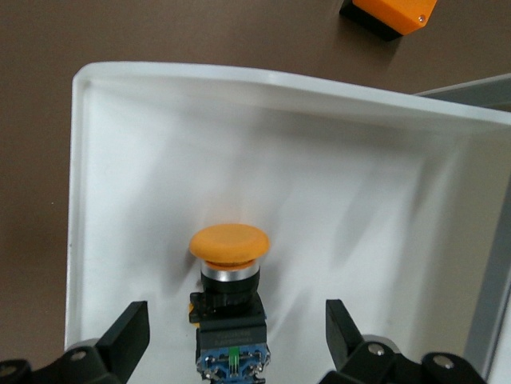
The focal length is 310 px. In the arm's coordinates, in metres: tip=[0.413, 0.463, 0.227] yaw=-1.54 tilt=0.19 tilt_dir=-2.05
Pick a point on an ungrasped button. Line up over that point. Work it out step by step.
Ungrasped button: pixel (229, 272)
Spot straight below the gripper: (237, 305)
Error right in the image ≈ -0.004 m
Error up in the image ≈ 0.027 m
Image right, in the arm's axes = (cos(yaw), sin(yaw)) = (cos(-1.54), sin(-1.54)) = (0.031, -1.000)
Image up, in the arm's axes = (-sin(yaw), cos(yaw)) = (1.000, 0.031)
Move = error right * image right + error up * image up = -0.004 * (0.031, -1.000) + 0.027 * (1.000, 0.031) = (0.027, 0.005) m
Target = tip + move = (0.413, 0.463) + (0.027, 0.005) = (0.440, 0.468) m
Length of the move = sqrt(0.027^2 + 0.005^2) = 0.027 m
Already lined up (within 0.02 m)? 0.027 >= 0.02, so no
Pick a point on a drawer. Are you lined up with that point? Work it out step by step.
Drawer: pixel (120, 160)
Spot straight below the gripper: (237, 305)
Error right in the image ≈ -0.053 m
Error up in the image ≈ 0.078 m
Image right, in the arm's axes = (cos(yaw), sin(yaw)) = (cos(-1.54), sin(-1.54)) = (0.031, -1.000)
Image up, in the arm's axes = (-sin(yaw), cos(yaw)) = (1.000, 0.031)
Move = error right * image right + error up * image up = -0.053 * (0.031, -1.000) + 0.078 * (1.000, 0.031) = (0.076, 0.055) m
Target = tip + move = (0.413, 0.463) + (0.076, 0.055) = (0.489, 0.518) m
Length of the move = sqrt(0.076^2 + 0.055^2) = 0.094 m
Lined up (within 0.02 m)? 0.094 >= 0.02, so no
